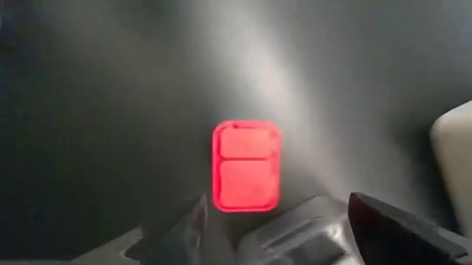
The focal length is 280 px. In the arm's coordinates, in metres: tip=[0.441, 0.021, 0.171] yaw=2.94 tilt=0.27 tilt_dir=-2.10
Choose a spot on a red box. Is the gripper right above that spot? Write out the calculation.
Red box: pixel (246, 140)
Where the gripper would land: (259, 168)
Gap right in the image ≈ -0.009 m
Gap up in the image ≈ 0.020 m
Image right, in the arm's axes = (cos(yaw), sin(yaw)) = (cos(2.94), sin(2.94)) = (-0.980, 0.200)
Image up, in the arm's axes = (-sin(yaw), cos(yaw)) = (-0.200, -0.980)
Move = gap right * image right + gap up * image up = -0.009 * (-0.980, 0.200) + 0.020 * (-0.200, -0.980) = (0.005, -0.021) m
New position = tip + move = (0.441, 0.021) + (0.005, -0.021) = (0.446, 0.000) m
Length of the move = sqrt(0.005^2 + (-0.021)^2) = 0.022 m
Lined up (within 0.02 m)? 0.022 >= 0.02, so no
